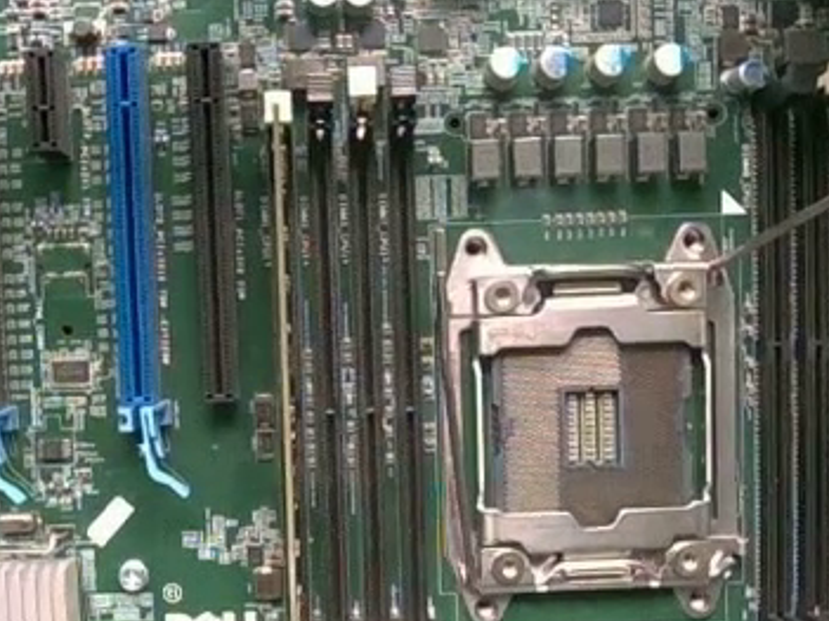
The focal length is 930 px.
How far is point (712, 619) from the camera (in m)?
0.24
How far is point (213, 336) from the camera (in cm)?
23.3
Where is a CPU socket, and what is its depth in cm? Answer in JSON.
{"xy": [591, 414], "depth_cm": 23.8}
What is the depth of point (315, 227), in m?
0.24
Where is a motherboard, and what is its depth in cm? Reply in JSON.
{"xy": [123, 225], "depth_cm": 23.2}
